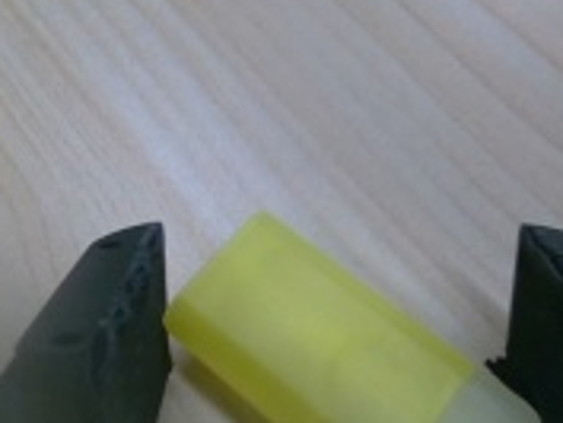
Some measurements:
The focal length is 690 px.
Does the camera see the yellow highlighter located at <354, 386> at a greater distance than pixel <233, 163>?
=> no
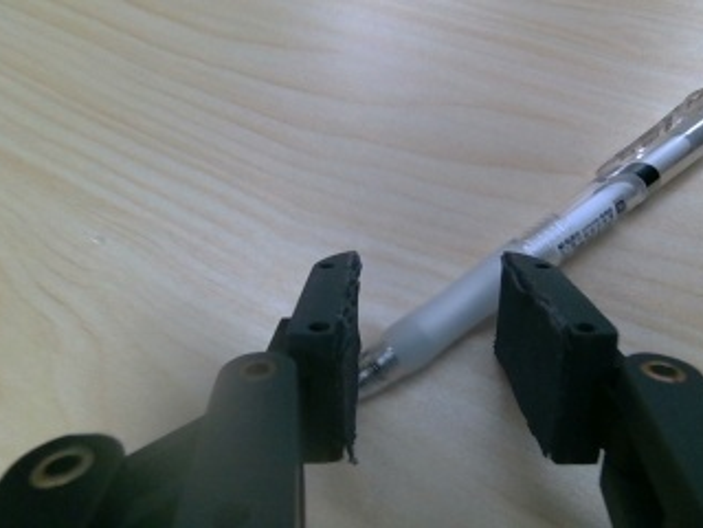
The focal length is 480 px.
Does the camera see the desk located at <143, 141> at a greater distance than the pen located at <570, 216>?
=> yes
